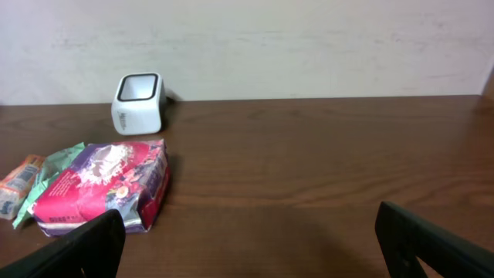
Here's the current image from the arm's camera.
**Question:** Give the lateral move that would center the gripper on the white barcode scanner.
A) 19.8 cm to the right
B) 19.8 cm to the left
**Answer:** B)

**Question:** How far forward until the jaws are level with the white barcode scanner?
A) 38.1 cm
B) 20.4 cm
**Answer:** A)

